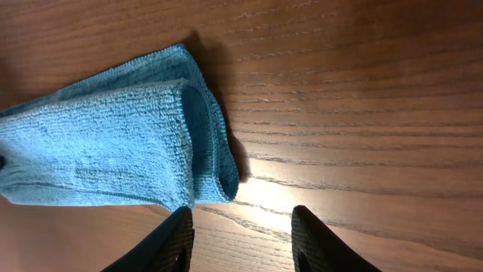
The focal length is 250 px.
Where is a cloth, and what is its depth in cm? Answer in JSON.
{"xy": [116, 142], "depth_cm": 17.0}
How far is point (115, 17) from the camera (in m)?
0.175
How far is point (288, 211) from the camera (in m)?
0.170
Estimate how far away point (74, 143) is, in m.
0.192
